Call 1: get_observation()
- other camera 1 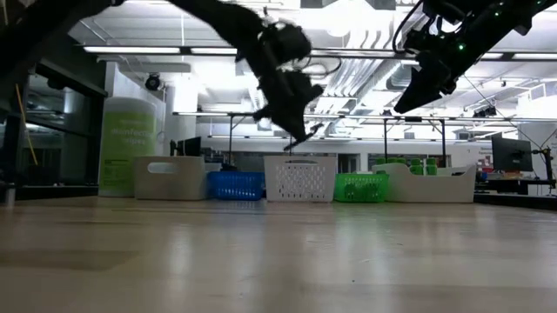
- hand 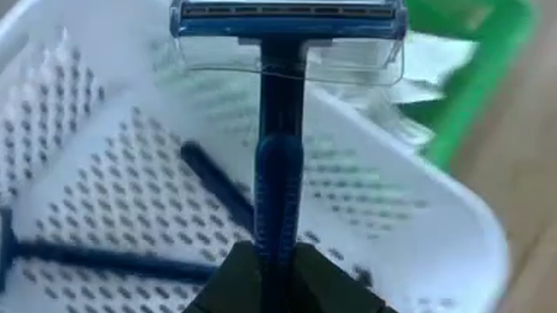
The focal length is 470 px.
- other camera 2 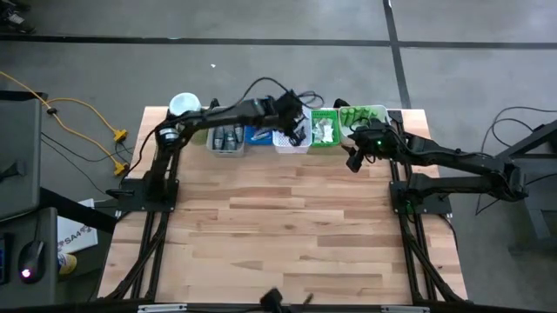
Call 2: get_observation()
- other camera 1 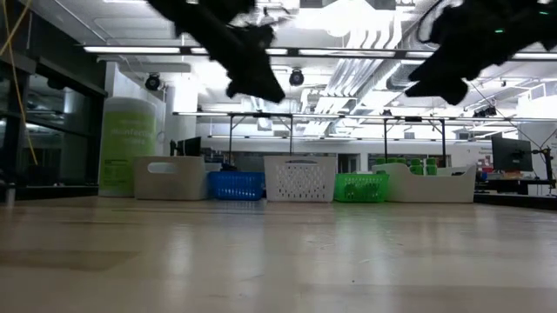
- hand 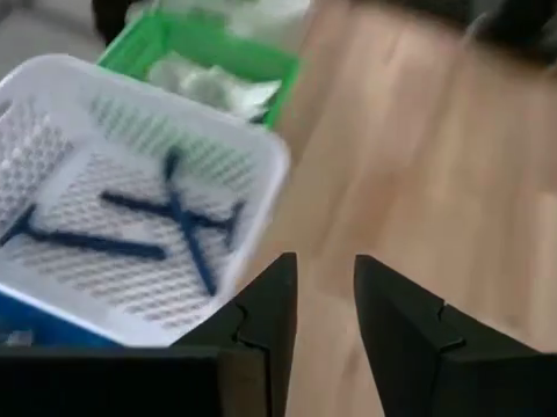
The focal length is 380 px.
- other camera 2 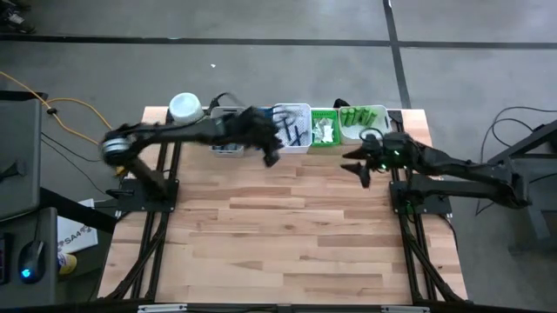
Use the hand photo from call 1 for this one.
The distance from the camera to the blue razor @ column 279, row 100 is 9cm.
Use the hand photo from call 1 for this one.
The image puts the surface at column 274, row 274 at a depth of 9cm.
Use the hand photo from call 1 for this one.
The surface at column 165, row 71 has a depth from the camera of 24cm.
